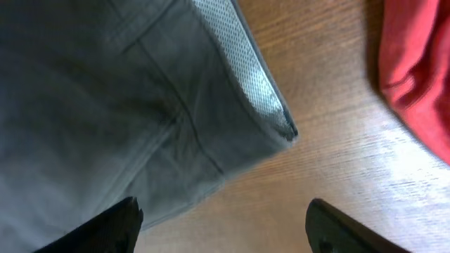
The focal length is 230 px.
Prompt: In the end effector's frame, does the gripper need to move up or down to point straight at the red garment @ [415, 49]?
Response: up

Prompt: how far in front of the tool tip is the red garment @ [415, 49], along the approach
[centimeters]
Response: 2.7

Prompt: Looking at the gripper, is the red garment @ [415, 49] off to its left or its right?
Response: right

